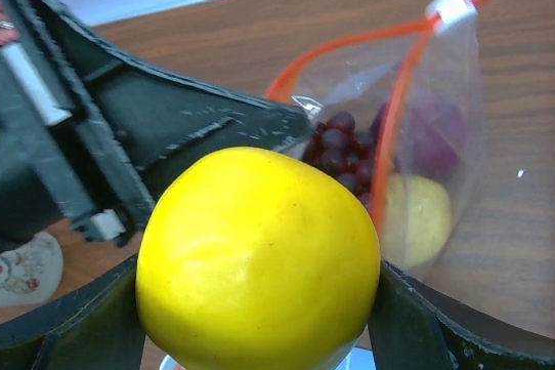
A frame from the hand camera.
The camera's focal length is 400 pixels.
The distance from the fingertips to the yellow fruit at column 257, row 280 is 5.1 cm.
